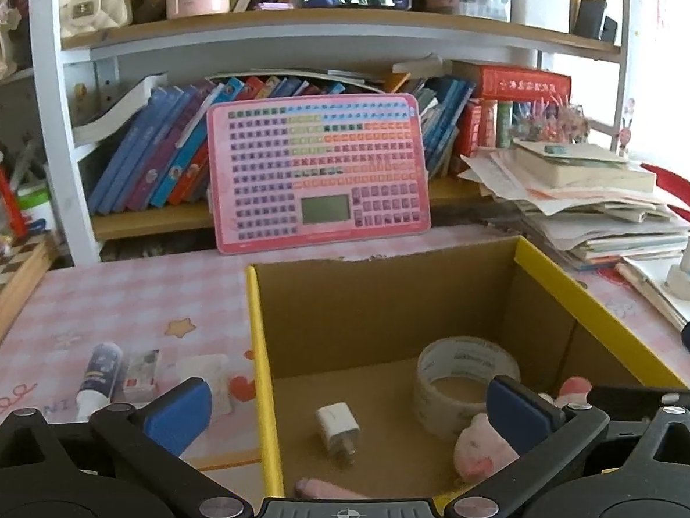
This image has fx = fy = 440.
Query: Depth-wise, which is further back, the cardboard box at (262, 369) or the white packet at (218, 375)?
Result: the white packet
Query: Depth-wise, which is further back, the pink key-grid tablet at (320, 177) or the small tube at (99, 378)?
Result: the pink key-grid tablet
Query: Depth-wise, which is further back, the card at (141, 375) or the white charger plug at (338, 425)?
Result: the card
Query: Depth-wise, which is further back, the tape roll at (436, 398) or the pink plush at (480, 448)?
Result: the tape roll
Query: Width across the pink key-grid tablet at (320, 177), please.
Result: around 213 mm
